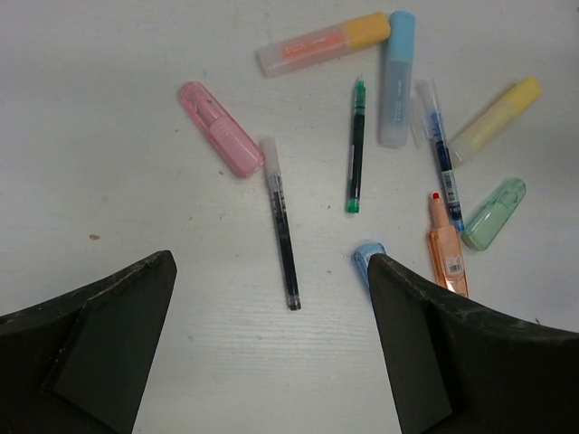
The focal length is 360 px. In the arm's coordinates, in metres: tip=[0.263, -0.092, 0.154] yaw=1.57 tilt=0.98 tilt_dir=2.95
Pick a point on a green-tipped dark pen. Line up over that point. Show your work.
Green-tipped dark pen: pixel (353, 207)
Spot straight below the gripper: (229, 253)
Error right in the picture ≈ 0.102 m
Error up in the picture ≈ 0.039 m
Picture right, in the arm's axes = (cos(yaw), sin(yaw)) = (cos(1.57), sin(1.57)) = (0.001, 1.000)
Picture up, in the arm's axes = (-sin(yaw), cos(yaw)) = (-1.000, 0.001)
Move = error right · picture right + error up · picture up = 0.102 · (0.001, 1.000) + 0.039 · (-1.000, 0.001) = (-0.039, 0.102) m
New position = tip + move = (0.263, -0.092) + (-0.039, 0.102) = (0.224, 0.010) m
Distance to move = √((-0.039)² + 0.102²) = 0.109 m
Lined up already (within 0.02 m)? 0.109 ≥ 0.02, so no
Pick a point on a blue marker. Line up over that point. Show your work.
Blue marker: pixel (425, 88)
Spot straight below the gripper: (229, 253)
Error right in the picture ≈ 0.177 m
Error up in the picture ≈ 0.153 m
Picture right, in the arm's axes = (cos(yaw), sin(yaw)) = (cos(1.57), sin(1.57)) = (0.001, 1.000)
Picture up, in the arm's axes = (-sin(yaw), cos(yaw)) = (-1.000, 0.001)
Move = error right · picture right + error up · picture up = 0.177 · (0.001, 1.000) + 0.153 · (-1.000, 0.001) = (-0.153, 0.177) m
New position = tip + move = (0.263, -0.092) + (-0.153, 0.177) = (0.110, 0.085) m
Distance to move = √((-0.153)² + 0.177²) = 0.234 m
Lined up already (within 0.02 m)? 0.234 ≥ 0.02, so no
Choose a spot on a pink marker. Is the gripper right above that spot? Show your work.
Pink marker: pixel (232, 142)
Spot straight below the gripper: (229, 253)
Error right in the picture ≈ -0.002 m
Error up in the picture ≈ 0.085 m
Picture right, in the arm's axes = (cos(yaw), sin(yaw)) = (cos(1.57), sin(1.57)) = (0.001, 1.000)
Picture up, in the arm's axes = (-sin(yaw), cos(yaw)) = (-1.000, 0.001)
Move = error right · picture right + error up · picture up = -0.002 · (0.001, 1.000) + 0.085 · (-1.000, 0.001) = (-0.085, -0.002) m
New position = tip + move = (0.263, -0.092) + (-0.085, -0.002) = (0.178, -0.094) m
Distance to move = √((-0.085)² + (-0.002)²) = 0.085 m
Lined up (within 0.02 m)? 0.085 ≥ 0.02, so no
